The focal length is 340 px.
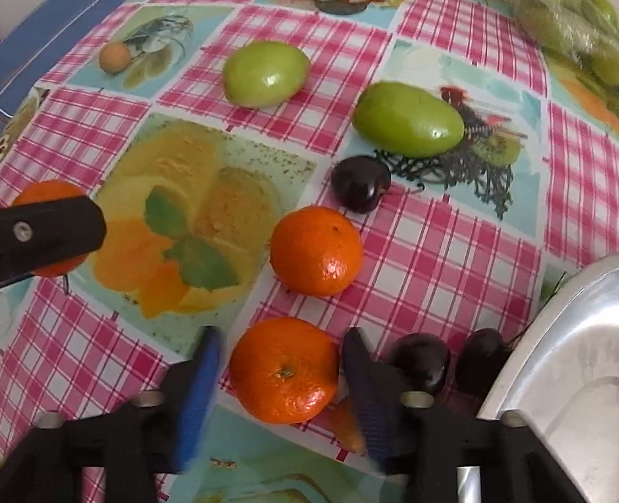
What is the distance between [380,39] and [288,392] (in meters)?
0.227

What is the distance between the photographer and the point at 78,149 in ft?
0.598

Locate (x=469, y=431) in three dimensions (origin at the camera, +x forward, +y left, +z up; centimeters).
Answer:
(6.6, -3.9, -4.3)

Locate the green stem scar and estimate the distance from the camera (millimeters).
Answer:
(283, 369), 106 millimeters

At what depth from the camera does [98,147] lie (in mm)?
181

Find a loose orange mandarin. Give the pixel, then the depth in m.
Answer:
(316, 250), 0.123 m

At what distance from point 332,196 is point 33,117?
10.27 inches

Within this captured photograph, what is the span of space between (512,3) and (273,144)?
0.927 ft

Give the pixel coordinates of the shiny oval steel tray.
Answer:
(602,386)

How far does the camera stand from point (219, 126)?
0.592 ft

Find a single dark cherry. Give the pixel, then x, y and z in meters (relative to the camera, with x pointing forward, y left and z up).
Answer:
(360, 183), at (0.144, -0.023, 0.029)

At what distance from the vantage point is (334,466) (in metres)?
0.121

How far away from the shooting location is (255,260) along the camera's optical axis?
0.153 metres

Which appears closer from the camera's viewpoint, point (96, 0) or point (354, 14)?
point (354, 14)

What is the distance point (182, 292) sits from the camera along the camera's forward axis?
0.148 metres

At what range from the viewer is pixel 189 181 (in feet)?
0.553

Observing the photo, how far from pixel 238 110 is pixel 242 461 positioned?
184 millimetres

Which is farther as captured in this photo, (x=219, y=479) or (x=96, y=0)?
(x=96, y=0)

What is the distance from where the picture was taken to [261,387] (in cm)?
10.4

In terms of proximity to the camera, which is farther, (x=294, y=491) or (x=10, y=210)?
(x=294, y=491)

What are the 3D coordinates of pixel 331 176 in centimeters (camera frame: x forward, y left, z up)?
(15.4, -1.0, 3.5)
